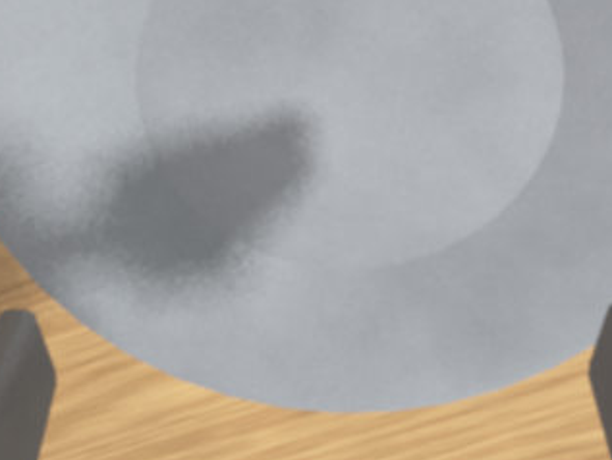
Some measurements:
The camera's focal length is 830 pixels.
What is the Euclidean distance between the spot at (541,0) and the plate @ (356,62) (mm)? approximately 38 mm
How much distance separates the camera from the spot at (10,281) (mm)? approximately 215 mm
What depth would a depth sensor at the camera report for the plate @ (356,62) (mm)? approximately 169 mm
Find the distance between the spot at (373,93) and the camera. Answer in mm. approximately 173 mm
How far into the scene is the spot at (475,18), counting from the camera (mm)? approximately 163 mm
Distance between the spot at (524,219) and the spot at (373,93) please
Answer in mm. approximately 47 mm
